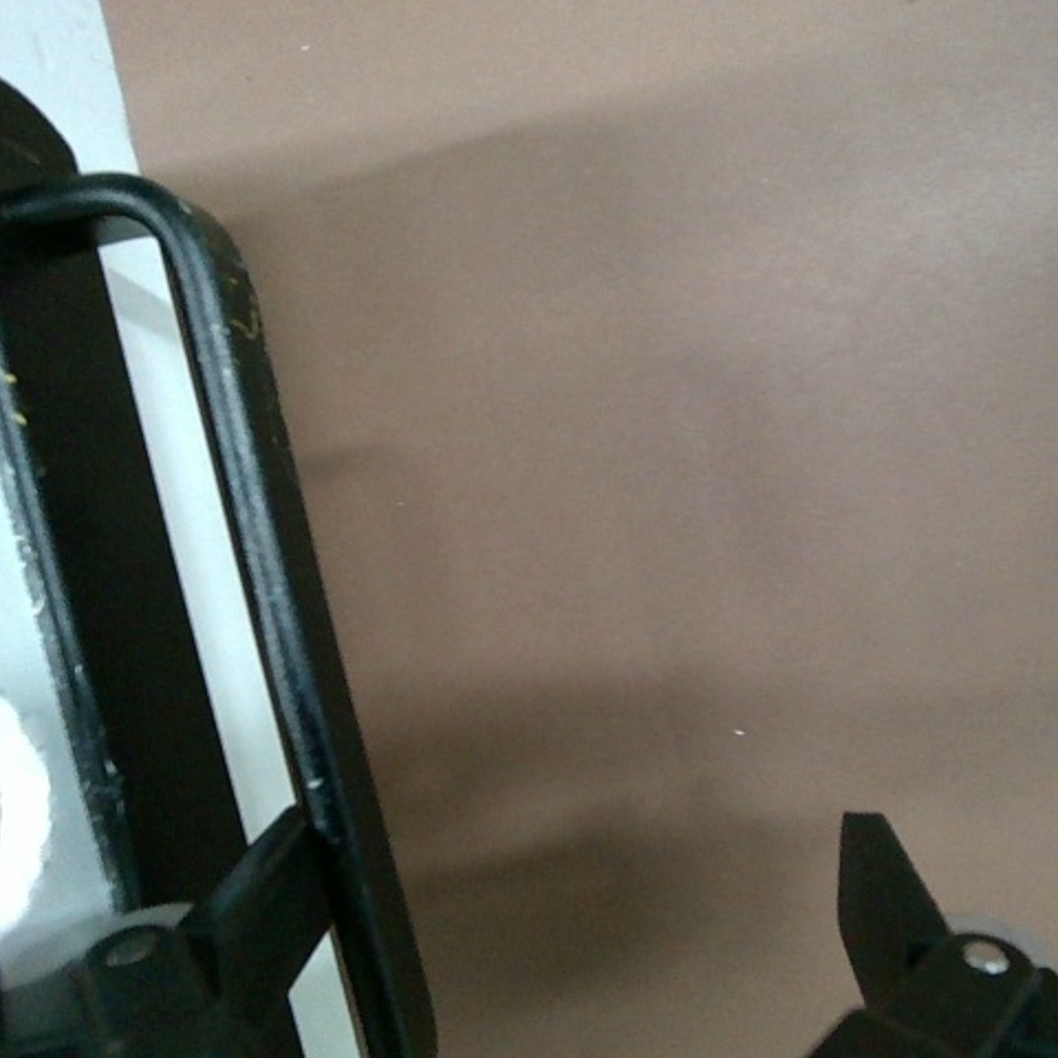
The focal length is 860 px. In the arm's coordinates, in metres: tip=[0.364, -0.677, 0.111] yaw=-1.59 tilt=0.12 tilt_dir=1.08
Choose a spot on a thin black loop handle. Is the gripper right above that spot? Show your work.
Thin black loop handle: pixel (91, 210)
Spot straight below the gripper: (651, 711)
Error right in the image: about -0.085 m
Error up in the image: about 0.124 m
Image right, in the arm's axes = (cos(yaw), sin(yaw)) = (cos(-1.59), sin(-1.59)) = (-0.019, -1.000)
Image up, in the arm's axes = (-sin(yaw), cos(yaw)) = (1.000, -0.019)
Move = error right * image right + error up * image up = -0.085 * (-0.019, -1.000) + 0.124 * (1.000, -0.019) = (0.126, 0.083) m
New position = tip + move = (0.364, -0.677) + (0.126, 0.083) = (0.490, -0.594) m
Length of the move = sqrt(0.126^2 + 0.083^2) = 0.151 m
Lined up (within 0.02 m)? 0.151 >= 0.02, so no
